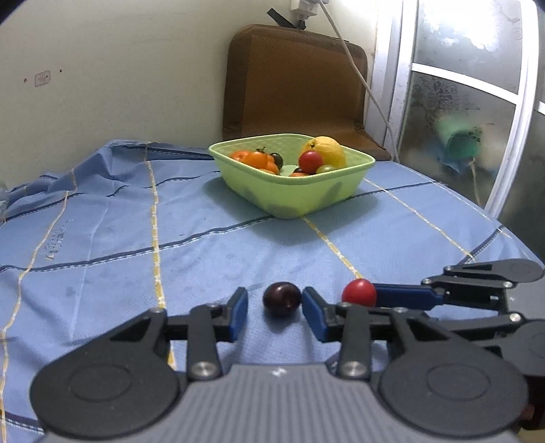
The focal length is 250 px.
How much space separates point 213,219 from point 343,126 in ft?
1.517

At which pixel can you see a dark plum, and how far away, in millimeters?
(282,299), 150 millimeters

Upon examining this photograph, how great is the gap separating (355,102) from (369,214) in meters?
0.417

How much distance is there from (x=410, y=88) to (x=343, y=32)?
0.730 ft

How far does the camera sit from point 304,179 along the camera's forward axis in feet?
0.713

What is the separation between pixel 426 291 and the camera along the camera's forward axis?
143mm

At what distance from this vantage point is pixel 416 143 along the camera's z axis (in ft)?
1.858

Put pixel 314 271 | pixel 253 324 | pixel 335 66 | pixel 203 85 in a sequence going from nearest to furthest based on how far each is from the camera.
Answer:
pixel 253 324
pixel 314 271
pixel 203 85
pixel 335 66

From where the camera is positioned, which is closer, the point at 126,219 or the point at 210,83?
the point at 126,219

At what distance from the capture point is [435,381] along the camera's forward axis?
0.147 ft

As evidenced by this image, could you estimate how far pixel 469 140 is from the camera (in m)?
0.431

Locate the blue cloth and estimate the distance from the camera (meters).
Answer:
(102, 239), 0.211 meters

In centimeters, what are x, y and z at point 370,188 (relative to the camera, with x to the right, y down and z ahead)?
(13.2, -6.6, 34.8)

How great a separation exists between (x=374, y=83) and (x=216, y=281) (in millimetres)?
640

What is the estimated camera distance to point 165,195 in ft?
0.964

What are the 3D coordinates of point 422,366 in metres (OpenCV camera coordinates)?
(0.038, 0.035, 0.052)

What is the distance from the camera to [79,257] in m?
0.185

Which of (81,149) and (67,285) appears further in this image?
(81,149)

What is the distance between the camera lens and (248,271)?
19.6cm
